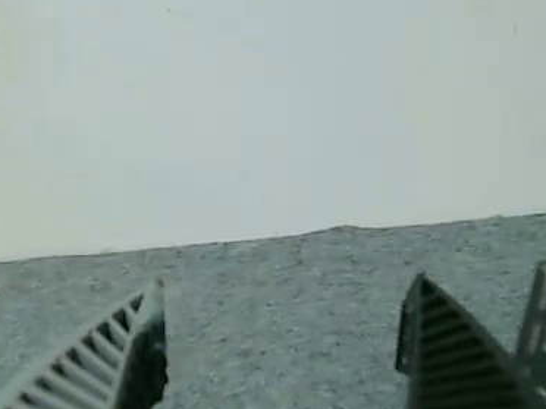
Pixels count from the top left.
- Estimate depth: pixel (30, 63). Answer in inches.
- 18.3 inches
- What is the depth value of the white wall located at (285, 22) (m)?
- 0.414 metres
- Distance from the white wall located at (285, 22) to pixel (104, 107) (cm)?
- 14.6 centimetres
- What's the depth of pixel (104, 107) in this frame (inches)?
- 18.4 inches
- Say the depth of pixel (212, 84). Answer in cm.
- 44.3 centimetres
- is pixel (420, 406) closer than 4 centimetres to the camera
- no
